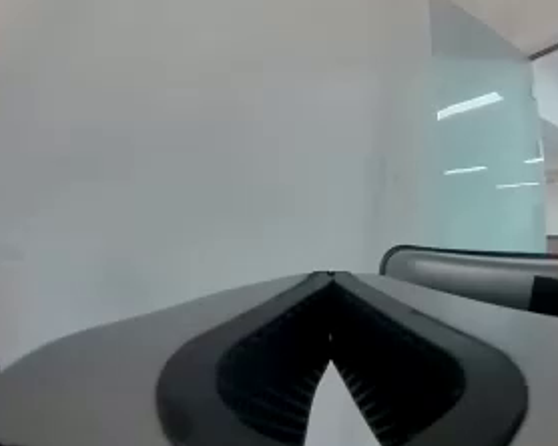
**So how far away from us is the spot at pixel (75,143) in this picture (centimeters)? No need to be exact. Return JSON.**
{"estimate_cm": 79}

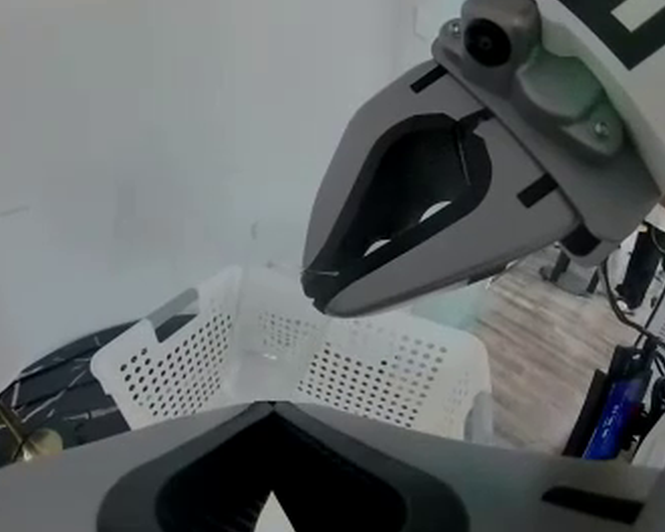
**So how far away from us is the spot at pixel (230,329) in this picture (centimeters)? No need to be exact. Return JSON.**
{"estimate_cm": 44}

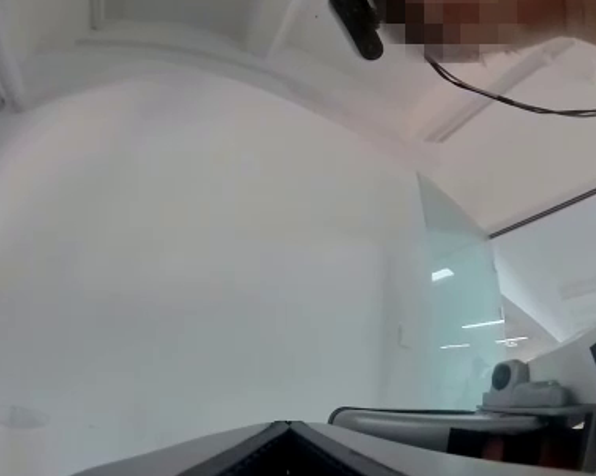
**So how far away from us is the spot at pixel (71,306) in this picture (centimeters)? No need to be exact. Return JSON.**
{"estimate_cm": 47}

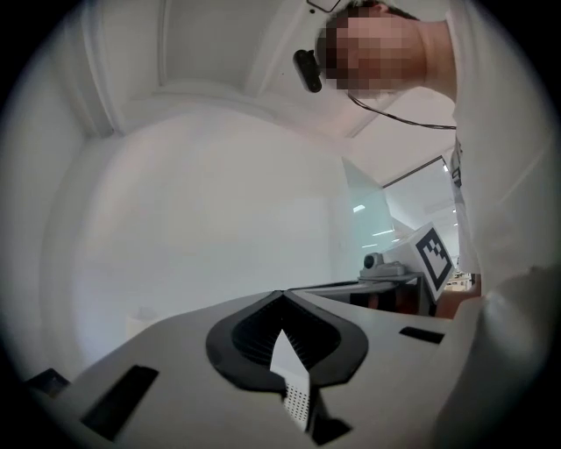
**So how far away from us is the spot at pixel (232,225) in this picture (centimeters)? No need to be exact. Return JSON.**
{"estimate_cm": 71}

